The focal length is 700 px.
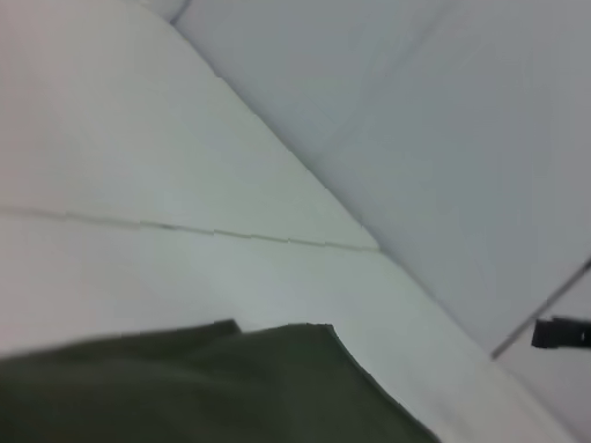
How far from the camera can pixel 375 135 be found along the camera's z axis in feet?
3.303

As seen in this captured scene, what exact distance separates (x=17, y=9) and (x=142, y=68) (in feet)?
0.582

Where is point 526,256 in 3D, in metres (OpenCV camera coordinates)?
(0.288, 0.043, 0.891)

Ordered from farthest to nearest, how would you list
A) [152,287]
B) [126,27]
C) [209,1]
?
[209,1] > [126,27] > [152,287]

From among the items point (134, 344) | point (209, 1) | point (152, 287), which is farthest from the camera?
point (209, 1)

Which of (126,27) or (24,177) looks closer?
(24,177)

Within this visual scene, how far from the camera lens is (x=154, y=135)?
2.342 feet

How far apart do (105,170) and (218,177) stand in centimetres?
18.7

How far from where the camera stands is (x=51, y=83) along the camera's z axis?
2.098 ft

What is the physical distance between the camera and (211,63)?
3.806 ft

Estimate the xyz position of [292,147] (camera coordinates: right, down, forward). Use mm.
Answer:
(-5, -113, 1074)

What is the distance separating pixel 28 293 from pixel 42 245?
5.1cm

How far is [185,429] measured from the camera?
1.260ft

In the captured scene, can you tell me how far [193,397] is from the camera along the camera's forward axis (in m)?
0.411

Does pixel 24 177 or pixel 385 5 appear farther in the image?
pixel 385 5

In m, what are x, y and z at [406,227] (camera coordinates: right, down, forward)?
(0.153, 0.008, 0.974)

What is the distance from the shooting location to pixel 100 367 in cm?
37.7

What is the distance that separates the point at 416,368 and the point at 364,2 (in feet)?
1.864

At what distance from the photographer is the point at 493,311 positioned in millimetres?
907

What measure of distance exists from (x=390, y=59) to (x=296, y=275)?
448 mm

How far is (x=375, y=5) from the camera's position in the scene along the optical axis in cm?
101.8

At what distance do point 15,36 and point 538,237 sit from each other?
638mm
